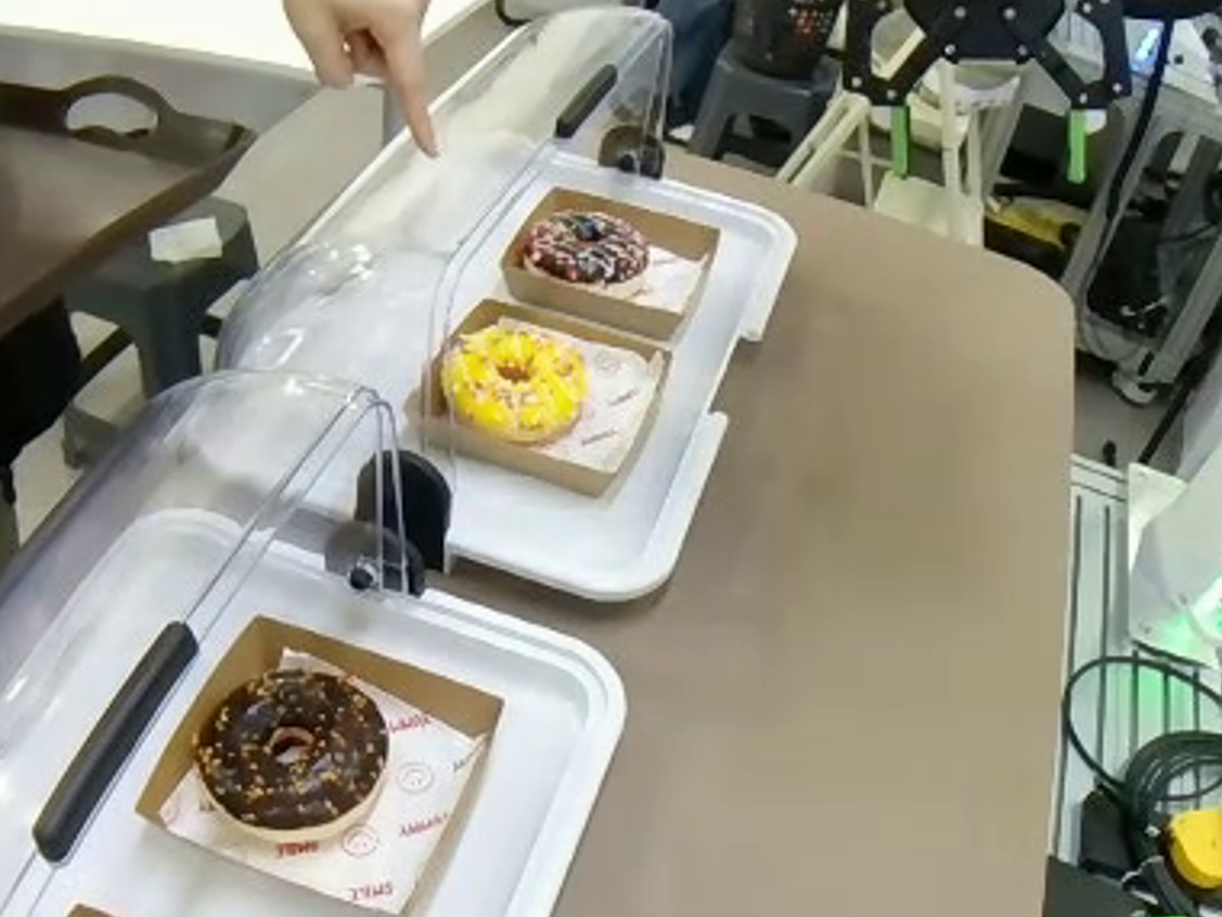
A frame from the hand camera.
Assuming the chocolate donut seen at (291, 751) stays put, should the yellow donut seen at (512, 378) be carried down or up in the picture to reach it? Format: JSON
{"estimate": "down"}
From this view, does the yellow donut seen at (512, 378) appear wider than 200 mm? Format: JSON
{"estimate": false}
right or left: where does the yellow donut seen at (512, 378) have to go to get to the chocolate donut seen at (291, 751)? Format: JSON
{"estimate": "left"}
